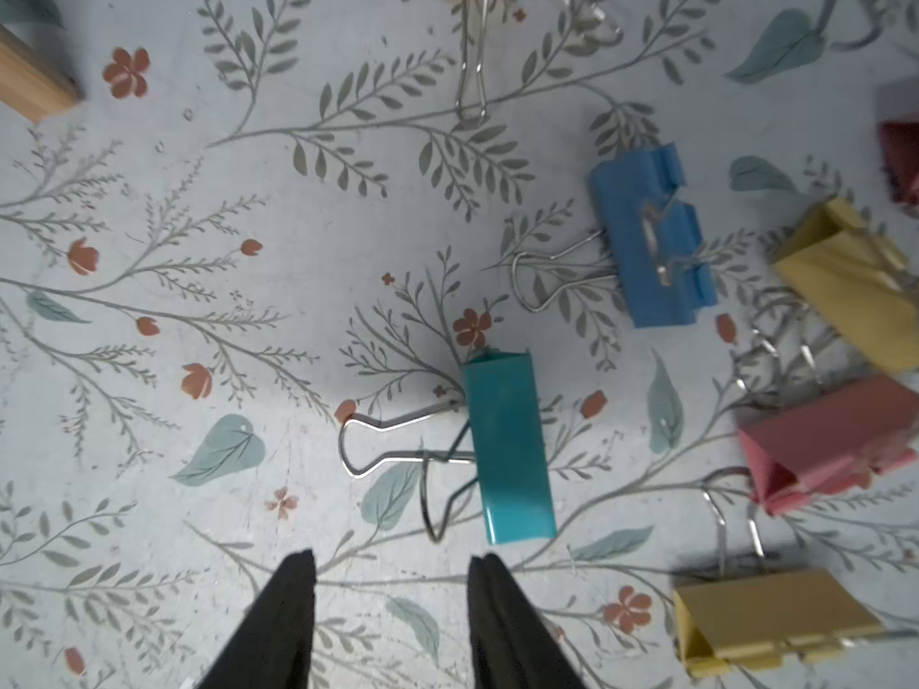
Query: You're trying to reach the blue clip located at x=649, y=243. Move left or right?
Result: Right.
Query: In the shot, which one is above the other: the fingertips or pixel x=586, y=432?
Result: Pixel x=586, y=432.
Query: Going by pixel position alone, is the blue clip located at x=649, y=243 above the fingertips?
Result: Yes.
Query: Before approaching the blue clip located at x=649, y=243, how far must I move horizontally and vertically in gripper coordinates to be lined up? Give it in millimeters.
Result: 79 millimeters right and 48 millimeters up.
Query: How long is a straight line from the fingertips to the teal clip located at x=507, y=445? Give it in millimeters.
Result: 48 millimeters.
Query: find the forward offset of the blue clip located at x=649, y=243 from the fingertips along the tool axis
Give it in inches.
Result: 2.9 inches.
